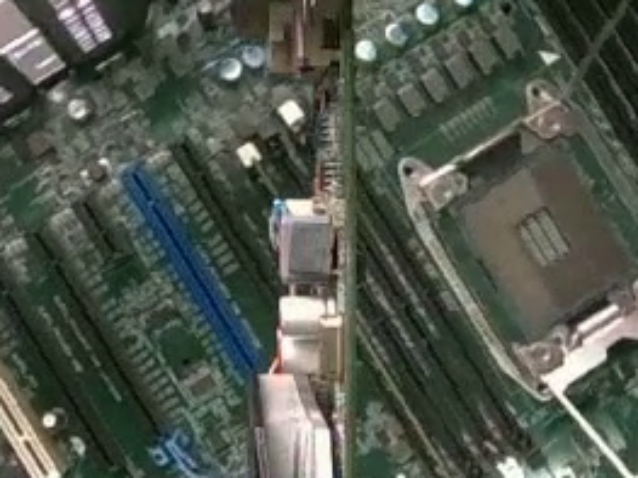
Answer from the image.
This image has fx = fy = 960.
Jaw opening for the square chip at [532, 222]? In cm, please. 4.7
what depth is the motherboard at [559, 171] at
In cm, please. 35.0
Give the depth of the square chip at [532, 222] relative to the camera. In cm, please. 35.2
